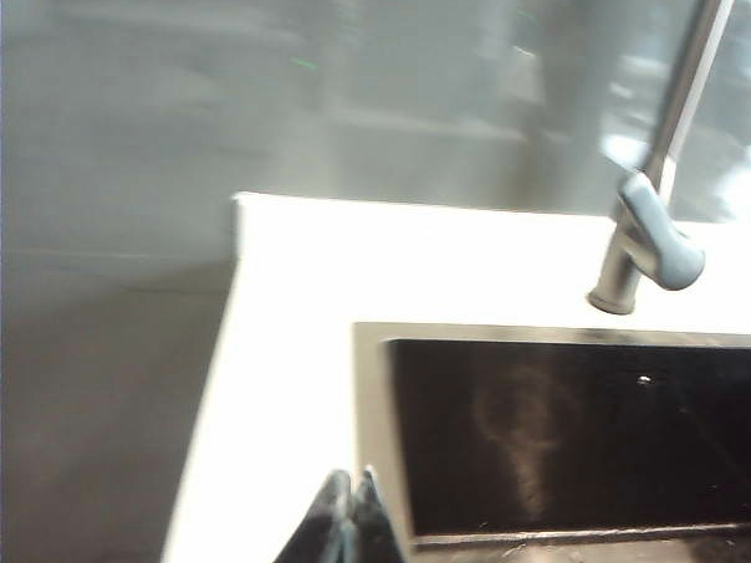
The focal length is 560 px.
1. Which side of the fingers is the faucet at pixel (648,245) on, and how far over, in cm? Reply in plain English.
That's 19 cm right.
2. What's the approach distance from the fingertips to the faucet at pixel (648,245), in cm? Reply in plain English.
Still 32 cm.
